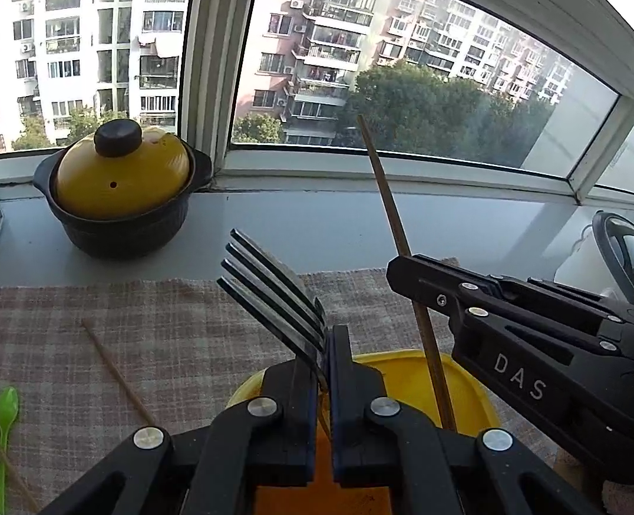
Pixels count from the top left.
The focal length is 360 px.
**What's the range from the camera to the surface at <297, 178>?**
50.8 cm

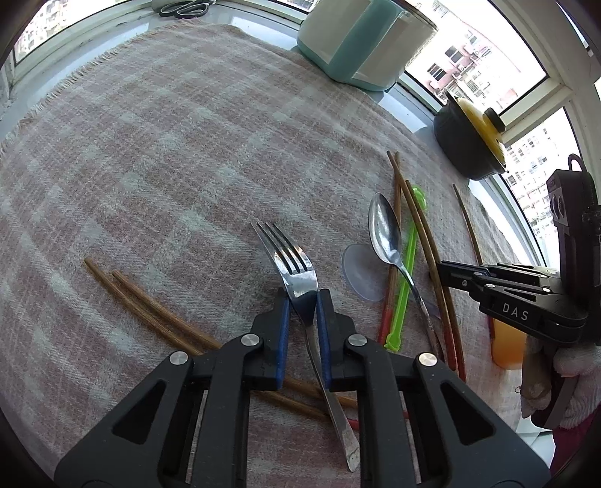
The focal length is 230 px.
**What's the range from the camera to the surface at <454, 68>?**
212.6 cm

